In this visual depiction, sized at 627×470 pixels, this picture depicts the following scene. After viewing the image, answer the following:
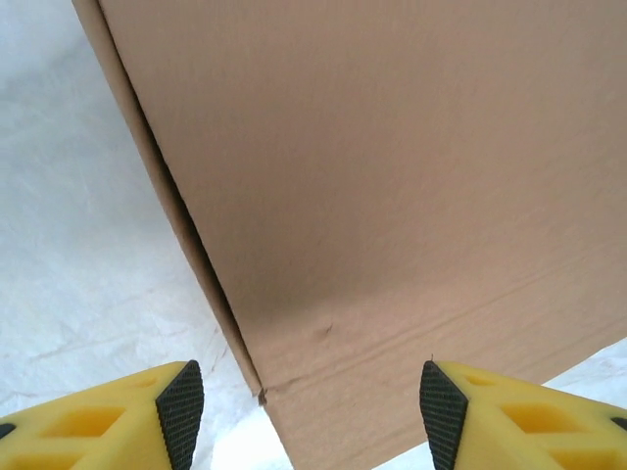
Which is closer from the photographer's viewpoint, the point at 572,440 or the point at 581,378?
the point at 572,440

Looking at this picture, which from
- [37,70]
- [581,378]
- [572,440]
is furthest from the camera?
[581,378]

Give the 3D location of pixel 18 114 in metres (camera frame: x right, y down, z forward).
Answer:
(-0.127, -0.054, 0.167)

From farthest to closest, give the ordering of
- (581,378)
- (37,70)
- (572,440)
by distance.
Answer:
(581,378), (37,70), (572,440)

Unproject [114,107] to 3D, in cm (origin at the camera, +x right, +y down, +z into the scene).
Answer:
(-8.8, -5.8, 17.3)

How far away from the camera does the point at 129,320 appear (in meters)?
0.18

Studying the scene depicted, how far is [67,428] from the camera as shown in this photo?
2.59 inches

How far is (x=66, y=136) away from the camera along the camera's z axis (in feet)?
0.56

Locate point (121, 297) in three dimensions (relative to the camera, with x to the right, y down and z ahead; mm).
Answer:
(-86, 28, 176)

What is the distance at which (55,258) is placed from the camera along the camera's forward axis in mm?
171

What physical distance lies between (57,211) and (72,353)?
2.55 inches

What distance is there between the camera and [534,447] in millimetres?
54

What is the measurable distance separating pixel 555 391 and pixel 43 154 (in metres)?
0.20

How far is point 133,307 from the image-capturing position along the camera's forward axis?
0.18 meters

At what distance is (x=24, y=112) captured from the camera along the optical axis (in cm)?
16.7

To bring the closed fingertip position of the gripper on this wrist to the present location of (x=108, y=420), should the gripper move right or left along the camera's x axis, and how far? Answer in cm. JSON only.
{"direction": "left", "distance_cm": 3.7}

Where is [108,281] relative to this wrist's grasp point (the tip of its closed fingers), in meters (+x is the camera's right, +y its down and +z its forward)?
(-0.092, -0.014, 0.082)

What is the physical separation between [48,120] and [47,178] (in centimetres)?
2.6

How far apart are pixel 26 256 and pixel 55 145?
5.1 centimetres

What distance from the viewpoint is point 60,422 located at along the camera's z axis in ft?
0.21

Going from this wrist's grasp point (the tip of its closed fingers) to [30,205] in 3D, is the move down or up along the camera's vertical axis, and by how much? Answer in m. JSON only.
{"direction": "up", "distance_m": 0.049}

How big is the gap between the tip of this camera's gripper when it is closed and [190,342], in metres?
0.11

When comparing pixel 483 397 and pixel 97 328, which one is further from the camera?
pixel 97 328

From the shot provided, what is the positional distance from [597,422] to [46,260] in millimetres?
197

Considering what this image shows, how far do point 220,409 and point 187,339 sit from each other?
3.8 cm

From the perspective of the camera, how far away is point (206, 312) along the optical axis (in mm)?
182
